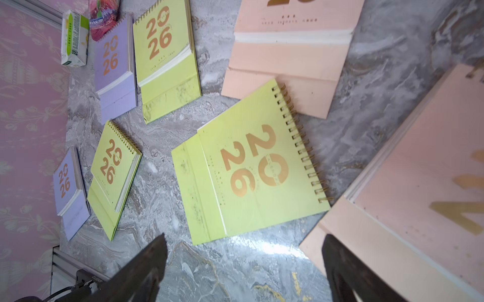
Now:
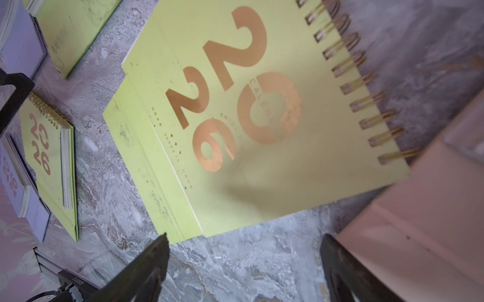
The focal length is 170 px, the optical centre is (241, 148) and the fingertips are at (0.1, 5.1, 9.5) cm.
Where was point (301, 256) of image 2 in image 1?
[283, 254]
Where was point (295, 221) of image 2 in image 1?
[281, 231]
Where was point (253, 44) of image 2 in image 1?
[270, 140]
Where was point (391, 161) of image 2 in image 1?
[323, 201]
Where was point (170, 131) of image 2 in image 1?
[218, 170]
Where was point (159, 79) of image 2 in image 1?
[218, 143]
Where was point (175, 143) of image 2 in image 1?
[220, 177]
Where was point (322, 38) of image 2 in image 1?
[298, 145]
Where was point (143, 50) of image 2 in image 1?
[212, 127]
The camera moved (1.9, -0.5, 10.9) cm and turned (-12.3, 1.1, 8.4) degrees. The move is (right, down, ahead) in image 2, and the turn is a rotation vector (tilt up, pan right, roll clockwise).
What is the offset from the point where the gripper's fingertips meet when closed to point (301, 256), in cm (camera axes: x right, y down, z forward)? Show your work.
In image 1: (283, 254)
Lens distortion: small
Without the rotation = (283, 254) rotated by (12.3, -1.1, -8.4) degrees = (287, 202)
Shift in y = 202 - 256 = -54 px
Pixels from centre = 202 - 148 = 54 px
Depth = (focal length * move down - pixels from centre * move ahead) / shift = (170 * (-0.5) - 54 * 10.9) / (-54) = (-85 - 588.6) / (-54) = -673.6 / (-54) = 12.5 cm
Right of the camera ≈ 4.4 cm
Down from the camera ≈ 7.5 cm
Offset = (right, down, depth) - fingertips = (4.4, 7.5, 12.5) - (0.1, 5.1, 9.5) = (4.3, 2.4, 3.0) cm
Between the fingers? no
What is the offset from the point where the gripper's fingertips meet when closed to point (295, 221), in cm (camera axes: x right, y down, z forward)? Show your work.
In image 1: (281, 231)
Lens distortion: small, but non-square pixels can throw off triangulation
Depth by eye ≈ 11.6 cm
Right of the camera ≈ 3.6 cm
Down from the camera ≈ 4.7 cm
Offset = (right, down, depth) - fingertips = (3.6, 4.7, 11.6) - (0.1, 5.1, 9.5) = (3.5, -0.4, 2.1) cm
Between the fingers? no
